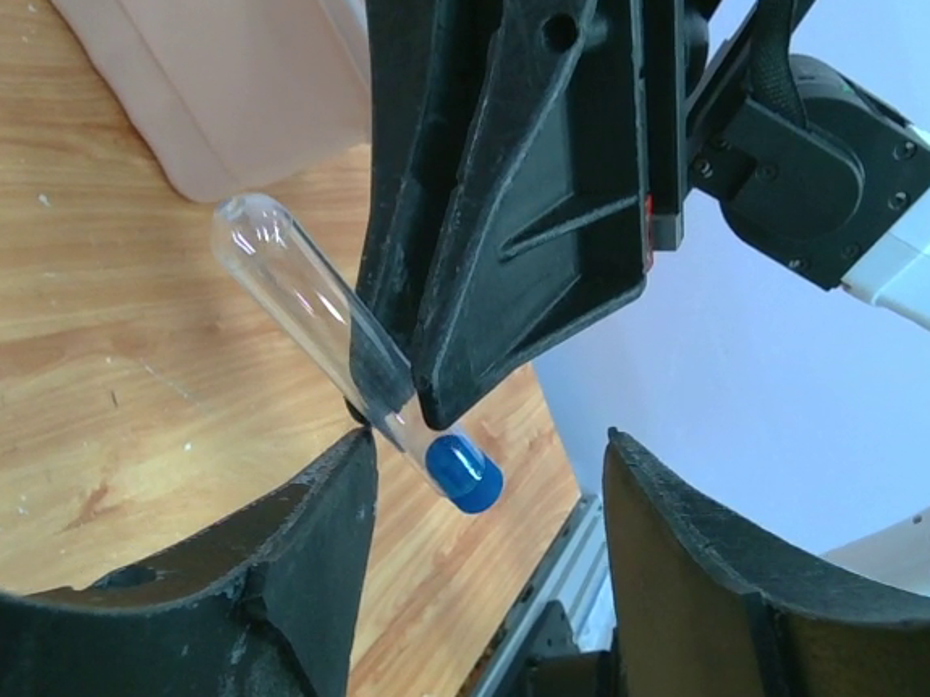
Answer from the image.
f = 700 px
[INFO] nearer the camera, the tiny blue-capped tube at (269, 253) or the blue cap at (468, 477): tiny blue-capped tube
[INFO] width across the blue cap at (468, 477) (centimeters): 1.1
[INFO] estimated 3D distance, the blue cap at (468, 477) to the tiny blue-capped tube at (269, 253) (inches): 2.5
